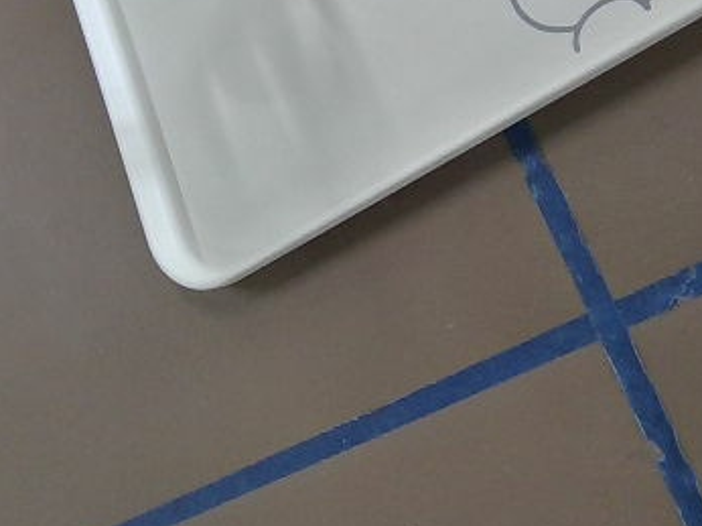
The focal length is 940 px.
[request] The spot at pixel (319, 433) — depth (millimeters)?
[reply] That's 372 mm.
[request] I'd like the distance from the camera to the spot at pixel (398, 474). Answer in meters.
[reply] Roughly 0.353 m.
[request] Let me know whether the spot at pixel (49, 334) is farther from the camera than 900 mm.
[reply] No.
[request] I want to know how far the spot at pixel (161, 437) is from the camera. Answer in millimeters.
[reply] About 416 mm from the camera.
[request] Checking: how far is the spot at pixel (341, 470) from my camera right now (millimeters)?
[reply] The camera is 366 mm from the spot at pixel (341, 470).
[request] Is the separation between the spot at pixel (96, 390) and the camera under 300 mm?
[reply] No.
